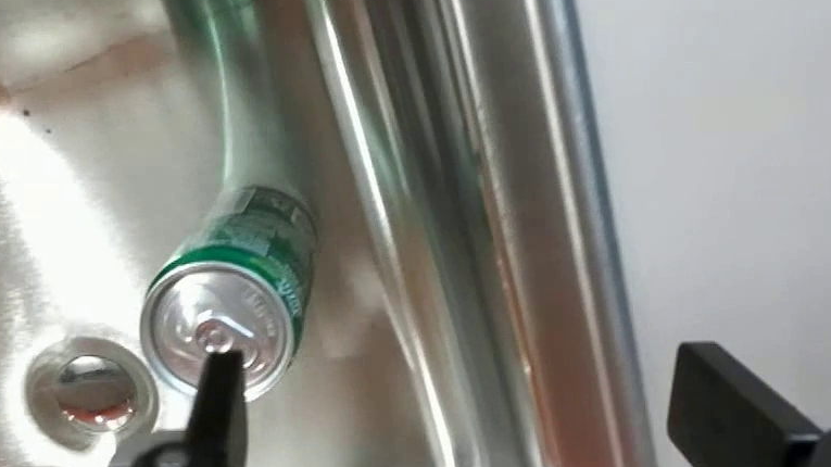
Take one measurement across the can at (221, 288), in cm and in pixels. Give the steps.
Actual span ≈ 5.1 cm
Edge pixels: (158, 273), (308, 309)
Apparent span = √((308 - 158)² + (309 - 273)²) = 154 px
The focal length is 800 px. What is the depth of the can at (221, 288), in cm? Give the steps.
Distance = focal length · actual span / apparent span = 800 · 5.1 / 154 = 26.5 cm
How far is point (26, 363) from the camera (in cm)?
37.0
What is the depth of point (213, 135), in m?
0.323
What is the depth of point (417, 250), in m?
0.330
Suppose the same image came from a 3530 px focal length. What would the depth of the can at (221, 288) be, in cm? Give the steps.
Distance = focal length · actual span / apparent span = 3530 · 5.1 / 154 = 116.9 cm
